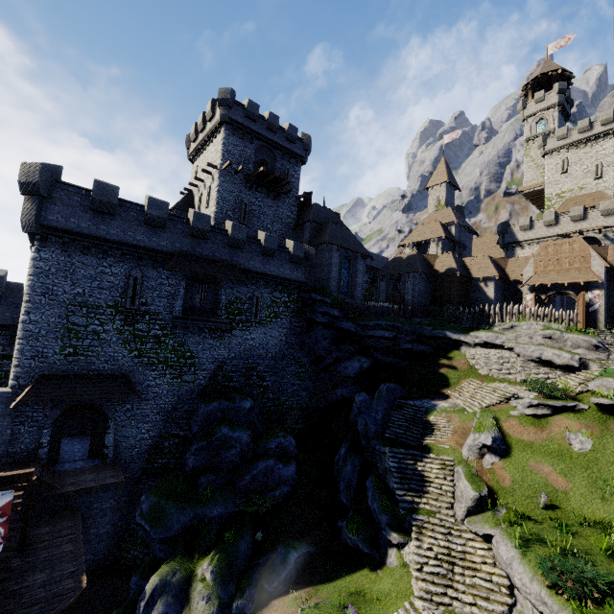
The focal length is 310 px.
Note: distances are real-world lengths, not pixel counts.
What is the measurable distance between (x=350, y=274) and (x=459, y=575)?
25279mm

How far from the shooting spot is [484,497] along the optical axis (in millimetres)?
15406

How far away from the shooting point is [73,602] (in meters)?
12.4

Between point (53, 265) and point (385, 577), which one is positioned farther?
point (53, 265)

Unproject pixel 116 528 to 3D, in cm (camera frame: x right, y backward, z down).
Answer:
(-1218, -1964, 1415)

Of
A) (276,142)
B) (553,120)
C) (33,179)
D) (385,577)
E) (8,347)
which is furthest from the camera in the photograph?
(553,120)

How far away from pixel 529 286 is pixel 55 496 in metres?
43.1

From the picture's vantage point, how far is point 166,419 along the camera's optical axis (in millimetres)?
21672

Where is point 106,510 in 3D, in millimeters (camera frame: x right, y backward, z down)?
(-12604, -19344, 12845)

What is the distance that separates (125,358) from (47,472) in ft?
23.8

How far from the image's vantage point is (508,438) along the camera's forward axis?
18750mm

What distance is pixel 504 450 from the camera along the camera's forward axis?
17.9 metres

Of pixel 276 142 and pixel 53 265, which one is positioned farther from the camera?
pixel 276 142

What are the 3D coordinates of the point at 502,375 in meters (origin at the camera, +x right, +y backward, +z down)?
(16.53, -26.00, 5.81)

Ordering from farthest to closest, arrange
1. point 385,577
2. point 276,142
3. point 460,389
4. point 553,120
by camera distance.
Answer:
point 553,120 → point 276,142 → point 460,389 → point 385,577

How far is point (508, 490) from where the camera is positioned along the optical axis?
52.7 ft

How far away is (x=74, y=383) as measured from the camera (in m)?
18.3

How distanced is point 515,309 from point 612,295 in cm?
987

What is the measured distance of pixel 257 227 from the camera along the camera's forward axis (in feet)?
108

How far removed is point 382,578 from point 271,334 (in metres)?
17.7

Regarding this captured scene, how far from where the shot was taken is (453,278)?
36.1m

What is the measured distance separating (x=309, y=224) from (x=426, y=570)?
2968 centimetres

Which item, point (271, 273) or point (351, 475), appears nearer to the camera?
point (351, 475)
